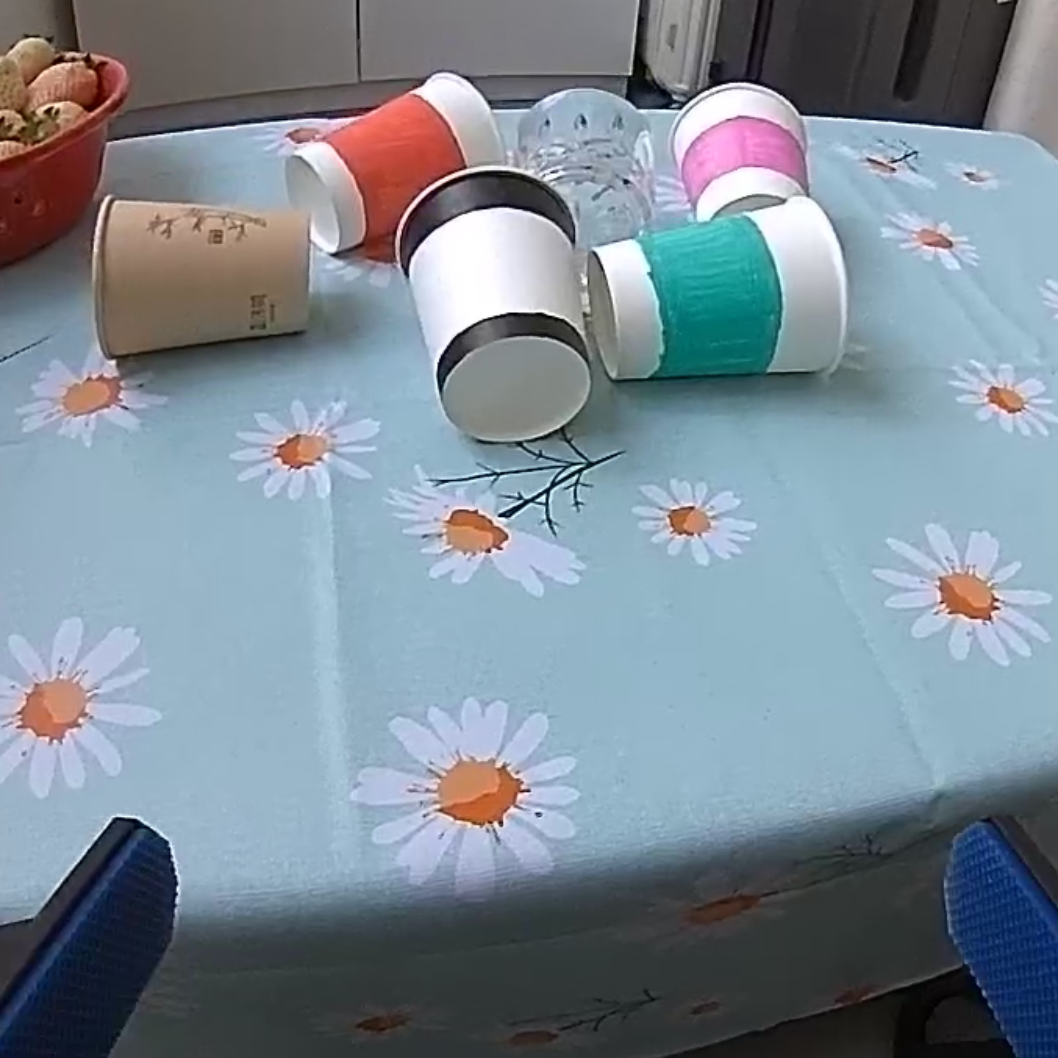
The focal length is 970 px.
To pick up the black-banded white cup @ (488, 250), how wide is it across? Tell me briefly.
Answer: The true width of the black-banded white cup @ (488, 250) is 6.0 cm.
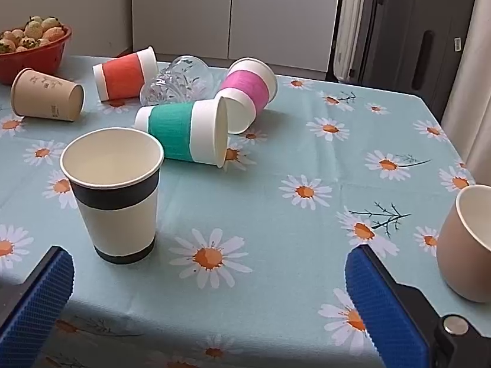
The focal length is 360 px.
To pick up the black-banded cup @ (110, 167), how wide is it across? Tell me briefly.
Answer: The true width of the black-banded cup @ (110, 167) is 6.0 cm.
